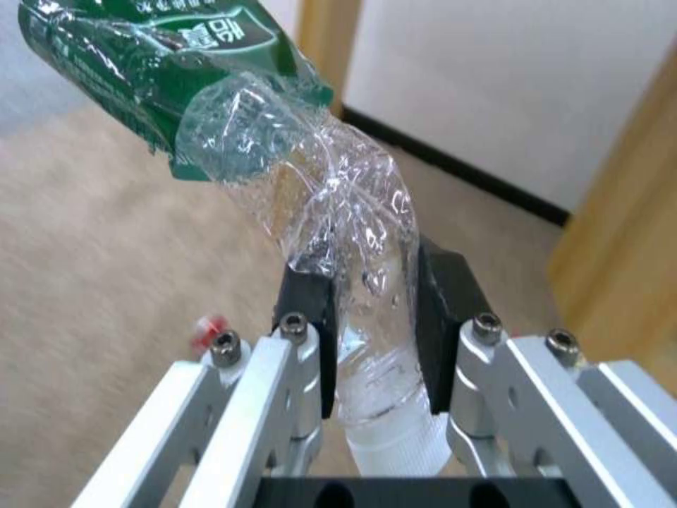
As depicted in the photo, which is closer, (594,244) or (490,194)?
(594,244)

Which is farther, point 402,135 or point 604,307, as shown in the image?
point 402,135

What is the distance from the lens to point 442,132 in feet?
3.799

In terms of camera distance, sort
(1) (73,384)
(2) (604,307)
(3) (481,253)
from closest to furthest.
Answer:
(1) (73,384) < (2) (604,307) < (3) (481,253)

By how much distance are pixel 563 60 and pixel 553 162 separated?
23.6cm

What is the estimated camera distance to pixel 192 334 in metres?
0.516

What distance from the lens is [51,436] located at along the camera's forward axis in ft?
1.268

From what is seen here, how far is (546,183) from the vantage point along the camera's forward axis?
1136mm

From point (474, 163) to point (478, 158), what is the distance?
0.018m

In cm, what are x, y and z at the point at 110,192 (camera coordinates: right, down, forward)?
(-44.1, -8.9, 66.0)

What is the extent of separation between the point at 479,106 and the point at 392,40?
1.062 feet

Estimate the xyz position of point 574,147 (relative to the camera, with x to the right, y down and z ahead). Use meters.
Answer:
(0.759, -0.254, 1.077)

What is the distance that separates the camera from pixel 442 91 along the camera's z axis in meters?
1.113

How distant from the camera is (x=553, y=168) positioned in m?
1.115

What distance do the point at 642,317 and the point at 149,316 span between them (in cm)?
83.7

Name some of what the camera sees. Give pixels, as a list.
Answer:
- crushed bottle (310,191)

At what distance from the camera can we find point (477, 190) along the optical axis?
117.6 cm

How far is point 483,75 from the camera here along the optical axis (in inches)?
42.06
